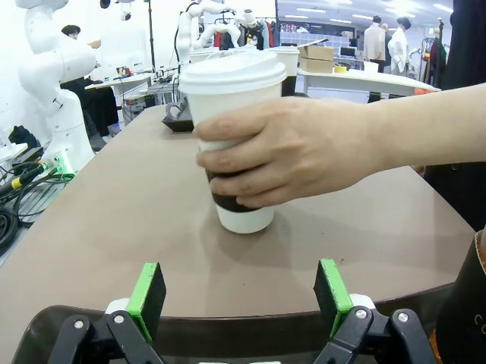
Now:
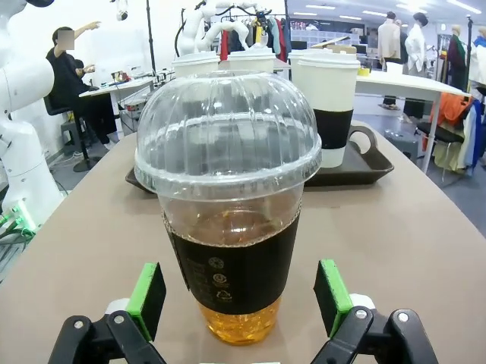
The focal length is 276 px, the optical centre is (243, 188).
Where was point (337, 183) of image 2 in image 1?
hidden
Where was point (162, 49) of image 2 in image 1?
[161, 48]
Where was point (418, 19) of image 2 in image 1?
[402, 23]
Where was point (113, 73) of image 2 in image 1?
[118, 68]
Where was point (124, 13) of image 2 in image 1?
[128, 14]
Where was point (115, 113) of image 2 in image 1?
[118, 104]
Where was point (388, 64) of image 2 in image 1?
[365, 63]
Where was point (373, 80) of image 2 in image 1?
[349, 76]
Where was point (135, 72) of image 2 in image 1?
[137, 68]
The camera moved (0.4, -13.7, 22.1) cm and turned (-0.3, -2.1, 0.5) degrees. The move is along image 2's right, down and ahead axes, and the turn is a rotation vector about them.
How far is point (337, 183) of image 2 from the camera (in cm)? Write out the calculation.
Match in image 1: hidden, so can't triangulate
Estimated depth ≈ 37.0 cm
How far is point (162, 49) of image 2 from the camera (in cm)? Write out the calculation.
Match in image 1: (161, 48)
Lens distortion: too large to triangulate
Estimated depth ≈ 219.5 cm
